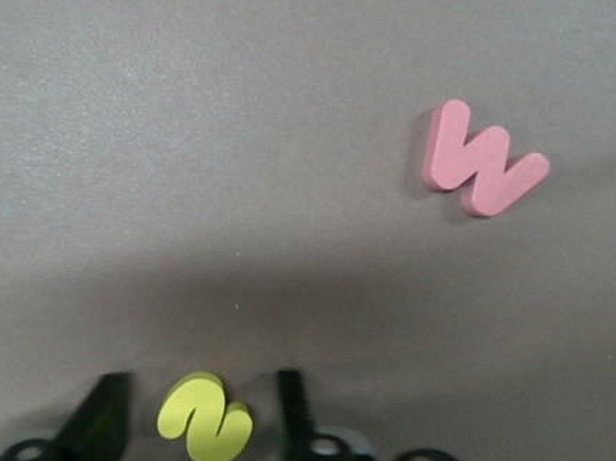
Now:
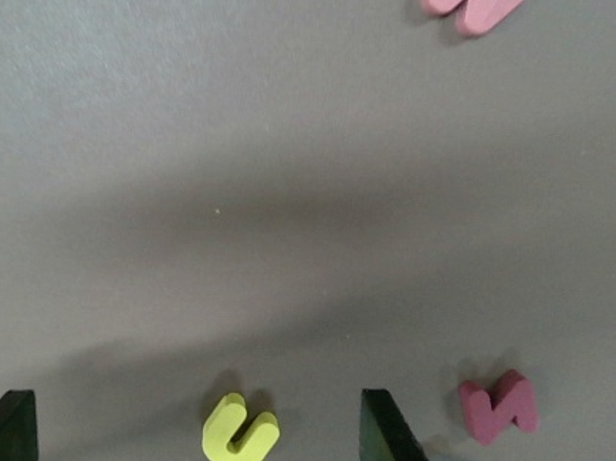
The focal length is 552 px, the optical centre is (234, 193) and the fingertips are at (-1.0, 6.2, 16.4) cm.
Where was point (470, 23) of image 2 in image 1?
[478, 202]
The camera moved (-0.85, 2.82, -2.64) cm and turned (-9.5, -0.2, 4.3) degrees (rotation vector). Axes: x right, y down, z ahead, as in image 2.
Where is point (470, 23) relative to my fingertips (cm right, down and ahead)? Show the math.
In image 1: (478, 202)
Lens distortion: small
Corrected for the turn = (478, 202) rotated by (9.5, 0.2, -4.3) degrees = (480, 91)
Shift in y = 91 - 23 = 68 px
Pixels from centre = 91 - 193 = -102 px
Depth = (focal length × move down - pixels from centre × move ahead) / shift = (552 × 2.82 - (-102) × (-2.64)) / 68 = (1556.64 - 269.28) / 68 = 1287.36 / 68 = 18.9 cm
Right of the camera = (x - centre x) × depth / focal length = (470 - 234) × 18.9 / 552 = 8.1 cm
Down from the camera = (y - centre y) × depth / focal length = (23 - 193) × 18.9 / 552 = -5.8 cm
From the fingertips = (right, down, depth) - fingertips = (8.1, -5.8, 18.9) - (-1.0, 6.2, 16.4) = (9.1, -12.0, 2.5) cm
Between the fingers? no
